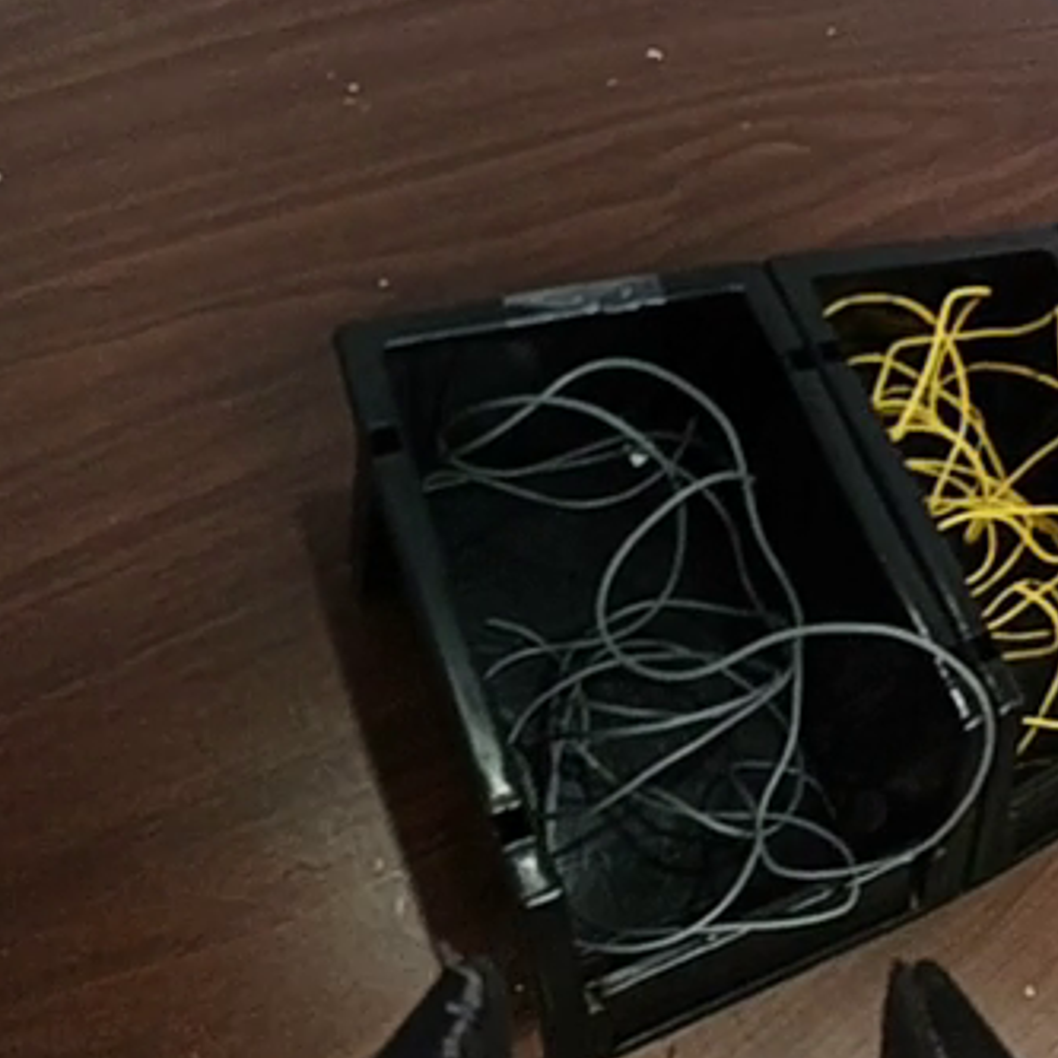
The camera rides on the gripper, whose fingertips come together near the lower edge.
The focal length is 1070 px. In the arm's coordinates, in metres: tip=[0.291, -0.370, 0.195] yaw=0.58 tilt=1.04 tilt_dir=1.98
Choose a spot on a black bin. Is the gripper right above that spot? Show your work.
Black bin: pixel (894, 729)
Going straight down, the gripper lands at: (485, 1052)
Offset right in the picture ≈ 0.092 m
Offset up in the picture ≈ 0.083 m
Picture right, in the arm's axes = (cos(yaw), sin(yaw)) = (cos(0.58), sin(0.58)) = (0.836, 0.548)
Picture up, in the arm's axes = (-sin(yaw), cos(yaw)) = (-0.548, 0.836)
Move = offset right × picture right + offset up × picture up = 0.092 × (0.836, 0.548) + 0.083 × (-0.548, 0.836) = (0.031, 0.120) m
Target = tip + move = (0.291, -0.370) + (0.031, 0.120) = (0.322, -0.250) m
Distance to move = √(0.031² + 0.120²) = 0.124 m
Lined up (within 0.02 m)? 0.124 ≥ 0.02, so no
